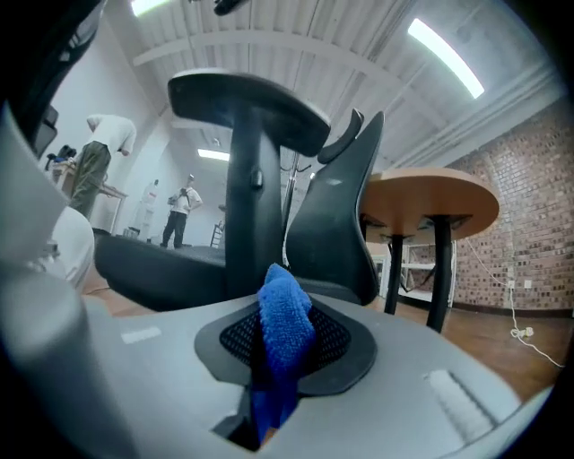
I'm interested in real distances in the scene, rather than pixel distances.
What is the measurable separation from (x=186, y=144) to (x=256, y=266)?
464.1 centimetres

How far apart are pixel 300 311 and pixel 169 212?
3356 millimetres

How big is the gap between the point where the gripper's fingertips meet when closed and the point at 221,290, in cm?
7.3

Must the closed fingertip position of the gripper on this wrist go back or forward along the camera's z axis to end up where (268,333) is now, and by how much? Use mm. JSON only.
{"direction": "back", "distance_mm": 41}

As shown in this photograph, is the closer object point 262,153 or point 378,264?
point 262,153

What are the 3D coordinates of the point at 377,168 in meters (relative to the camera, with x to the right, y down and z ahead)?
(1.920, -1.285, 2.532)

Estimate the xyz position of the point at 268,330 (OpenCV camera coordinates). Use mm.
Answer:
(-12, 60, 66)

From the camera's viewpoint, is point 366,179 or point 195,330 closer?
point 195,330

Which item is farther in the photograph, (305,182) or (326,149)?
(305,182)

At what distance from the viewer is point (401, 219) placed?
471 mm

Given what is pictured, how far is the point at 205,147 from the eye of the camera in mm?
3364

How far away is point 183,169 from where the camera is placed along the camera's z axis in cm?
317.2

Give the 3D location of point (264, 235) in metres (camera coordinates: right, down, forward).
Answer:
(-0.026, 0.009, 0.138)

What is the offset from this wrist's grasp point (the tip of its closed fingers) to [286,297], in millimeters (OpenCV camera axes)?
(5, -10, -29)

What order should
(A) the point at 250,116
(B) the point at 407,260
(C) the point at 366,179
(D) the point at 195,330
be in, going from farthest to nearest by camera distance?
(B) the point at 407,260 > (C) the point at 366,179 > (A) the point at 250,116 > (D) the point at 195,330

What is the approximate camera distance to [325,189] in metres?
0.496

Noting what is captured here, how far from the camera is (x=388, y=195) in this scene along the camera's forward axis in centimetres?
34.8

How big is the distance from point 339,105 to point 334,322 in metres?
2.865

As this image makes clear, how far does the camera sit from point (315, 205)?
1.669 ft

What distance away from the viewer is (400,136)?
1900 mm

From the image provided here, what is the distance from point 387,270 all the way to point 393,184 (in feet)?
8.301

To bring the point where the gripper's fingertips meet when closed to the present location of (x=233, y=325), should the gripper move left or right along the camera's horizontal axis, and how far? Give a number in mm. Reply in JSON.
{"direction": "left", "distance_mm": 21}

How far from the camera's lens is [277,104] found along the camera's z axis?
128mm

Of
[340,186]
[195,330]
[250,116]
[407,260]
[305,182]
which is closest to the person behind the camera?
[195,330]

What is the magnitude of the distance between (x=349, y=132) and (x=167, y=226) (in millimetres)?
3352

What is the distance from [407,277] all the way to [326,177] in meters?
2.749

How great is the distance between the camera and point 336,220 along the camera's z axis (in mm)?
319
